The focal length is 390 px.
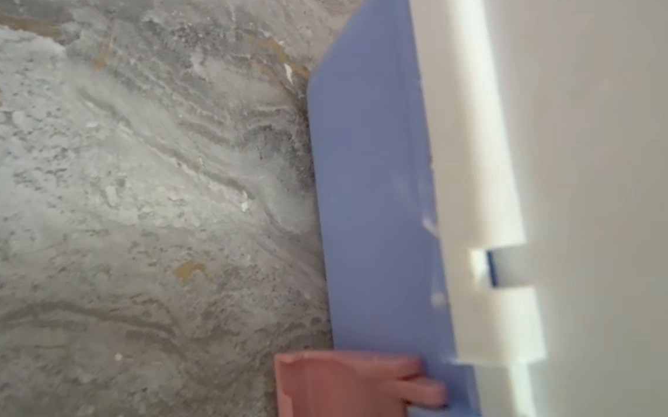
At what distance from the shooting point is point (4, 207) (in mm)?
104

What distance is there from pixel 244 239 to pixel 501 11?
9.6 cm

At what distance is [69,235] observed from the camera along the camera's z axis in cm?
11.0

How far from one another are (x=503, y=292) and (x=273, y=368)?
0.284ft

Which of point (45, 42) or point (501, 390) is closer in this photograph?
point (501, 390)

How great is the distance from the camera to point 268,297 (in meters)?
0.133

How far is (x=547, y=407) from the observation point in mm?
65

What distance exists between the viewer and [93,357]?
0.347ft

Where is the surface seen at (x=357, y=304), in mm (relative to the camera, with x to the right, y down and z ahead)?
(7, 28, 119)

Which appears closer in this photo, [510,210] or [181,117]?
[510,210]

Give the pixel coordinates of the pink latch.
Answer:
(343, 393)

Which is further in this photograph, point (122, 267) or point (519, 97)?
point (122, 267)

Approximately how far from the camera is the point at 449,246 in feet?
0.241

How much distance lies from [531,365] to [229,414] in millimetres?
91

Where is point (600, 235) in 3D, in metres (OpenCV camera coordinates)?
(0.041, 0.004, 0.062)

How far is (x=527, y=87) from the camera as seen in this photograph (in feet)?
0.227

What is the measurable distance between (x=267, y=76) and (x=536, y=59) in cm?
10.5

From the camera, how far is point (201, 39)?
142 mm
